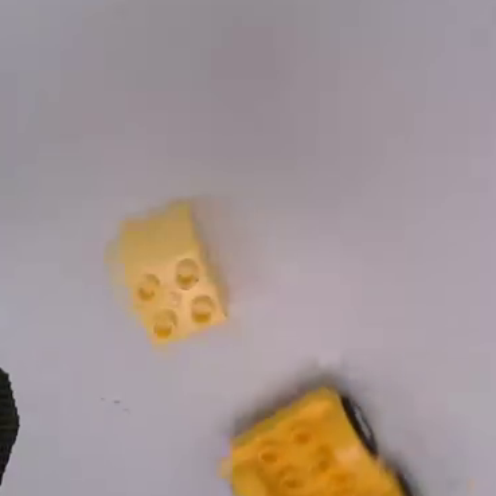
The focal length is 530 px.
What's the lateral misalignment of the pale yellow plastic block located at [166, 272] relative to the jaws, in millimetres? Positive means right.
-39

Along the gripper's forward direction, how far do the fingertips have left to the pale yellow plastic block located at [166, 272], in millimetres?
100

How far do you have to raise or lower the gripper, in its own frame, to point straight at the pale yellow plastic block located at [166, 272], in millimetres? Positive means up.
-40

